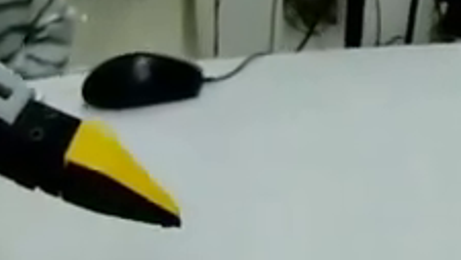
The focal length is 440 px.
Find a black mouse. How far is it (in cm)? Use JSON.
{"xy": [130, 78], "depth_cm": 36.9}
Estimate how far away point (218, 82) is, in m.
0.403
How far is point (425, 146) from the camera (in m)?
0.316
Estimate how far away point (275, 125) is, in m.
0.344
